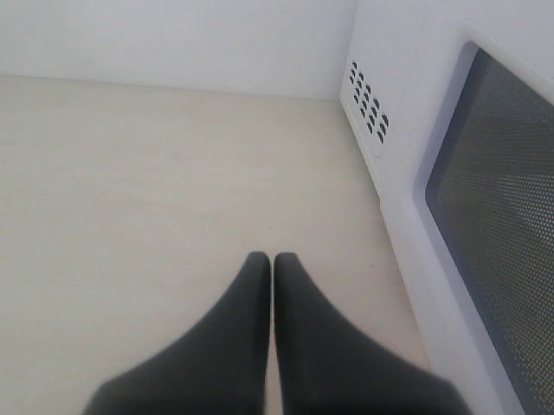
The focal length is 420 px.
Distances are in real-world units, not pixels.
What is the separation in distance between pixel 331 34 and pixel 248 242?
1.219 feet

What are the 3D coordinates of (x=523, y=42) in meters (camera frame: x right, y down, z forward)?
(0.128, -0.075, 0.223)

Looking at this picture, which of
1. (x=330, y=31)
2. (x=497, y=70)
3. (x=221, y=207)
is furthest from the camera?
(x=330, y=31)

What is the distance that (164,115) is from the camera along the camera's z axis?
599 mm

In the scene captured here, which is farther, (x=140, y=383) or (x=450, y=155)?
(x=450, y=155)

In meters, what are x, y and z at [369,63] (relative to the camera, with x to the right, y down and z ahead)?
(0.115, -0.153, 0.525)

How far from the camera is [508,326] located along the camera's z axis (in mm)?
234

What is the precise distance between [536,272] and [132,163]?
40.7 cm

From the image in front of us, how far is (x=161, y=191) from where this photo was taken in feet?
1.477

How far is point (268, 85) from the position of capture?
0.669m

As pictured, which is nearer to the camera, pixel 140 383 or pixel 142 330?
pixel 140 383

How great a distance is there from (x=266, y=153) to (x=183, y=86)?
22.3 centimetres

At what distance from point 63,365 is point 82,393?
2.7 cm

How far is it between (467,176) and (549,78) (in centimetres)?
10.0

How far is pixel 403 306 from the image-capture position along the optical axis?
0.350 m

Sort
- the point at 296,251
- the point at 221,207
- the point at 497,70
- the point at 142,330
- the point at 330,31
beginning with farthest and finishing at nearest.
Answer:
the point at 330,31
the point at 221,207
the point at 296,251
the point at 142,330
the point at 497,70

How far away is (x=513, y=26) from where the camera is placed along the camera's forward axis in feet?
0.761

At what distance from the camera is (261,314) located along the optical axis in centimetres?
8.2

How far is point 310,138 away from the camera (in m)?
0.578

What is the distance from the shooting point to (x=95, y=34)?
24.54 inches

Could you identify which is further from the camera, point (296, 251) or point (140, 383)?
point (296, 251)

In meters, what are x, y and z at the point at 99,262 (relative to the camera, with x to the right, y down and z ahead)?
(-0.148, 0.063, 0.361)

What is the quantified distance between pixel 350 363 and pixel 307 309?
0.069 ft
